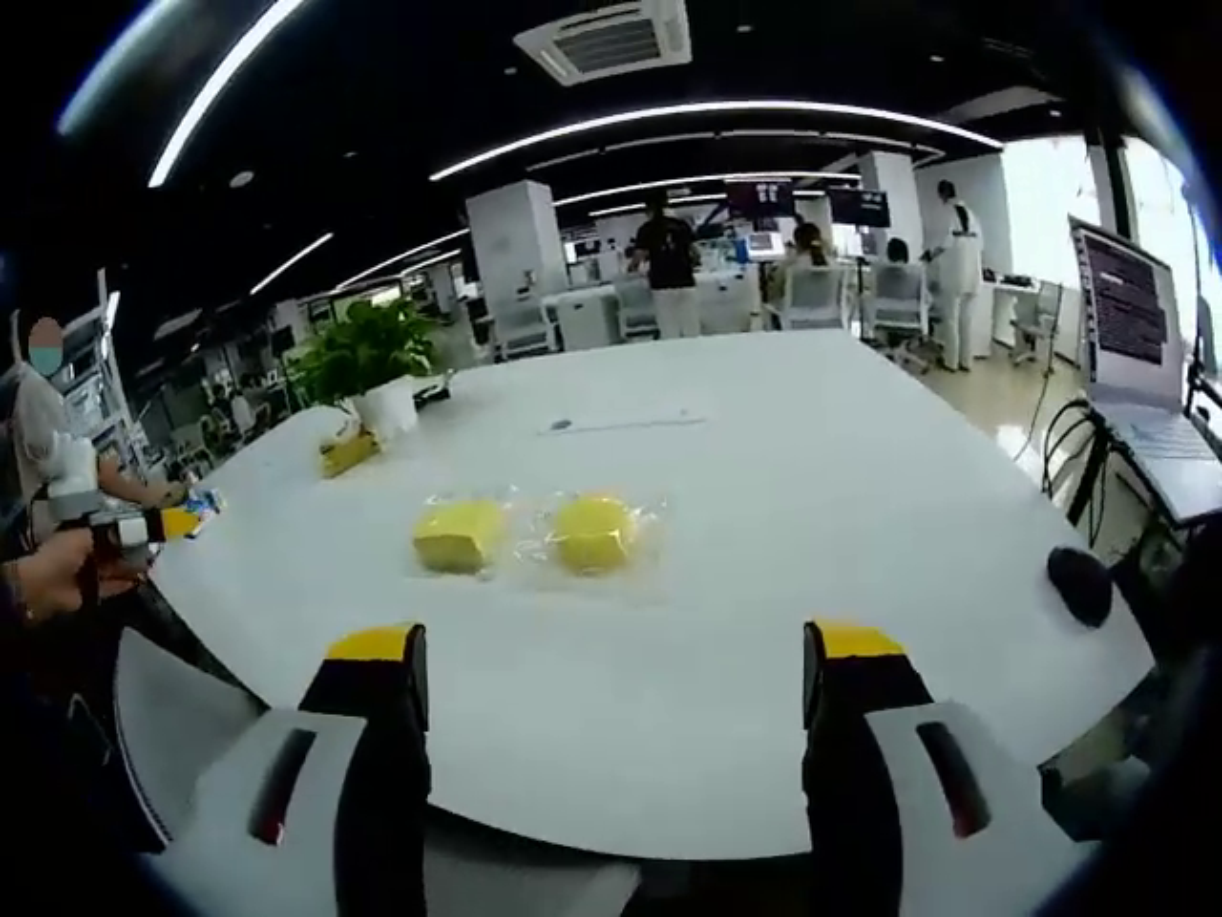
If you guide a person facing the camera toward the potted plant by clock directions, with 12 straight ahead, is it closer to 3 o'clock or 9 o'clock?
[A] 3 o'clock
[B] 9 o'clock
A
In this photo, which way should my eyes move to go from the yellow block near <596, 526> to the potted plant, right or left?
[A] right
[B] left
B
